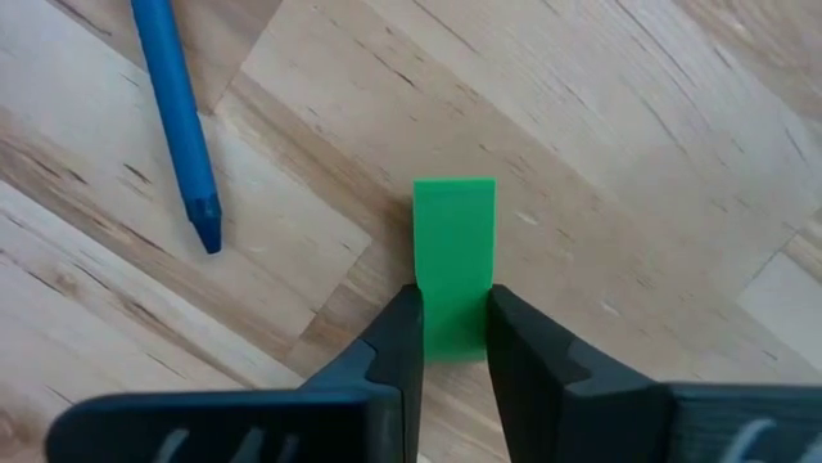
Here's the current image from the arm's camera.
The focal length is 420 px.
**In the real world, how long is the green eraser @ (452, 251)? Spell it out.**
Four centimetres

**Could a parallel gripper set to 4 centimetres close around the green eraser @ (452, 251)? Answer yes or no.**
Yes

